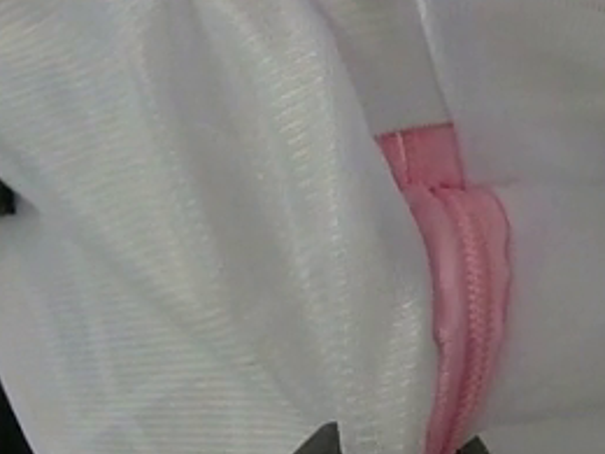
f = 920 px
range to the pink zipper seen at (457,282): 125 millimeters
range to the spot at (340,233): 127 millimeters
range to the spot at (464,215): 129 millimeters
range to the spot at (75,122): 173 millimeters
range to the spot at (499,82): 136 millimeters
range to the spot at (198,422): 174 millimeters
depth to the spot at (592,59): 141 millimeters
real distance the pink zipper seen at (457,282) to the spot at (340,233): 17 millimeters
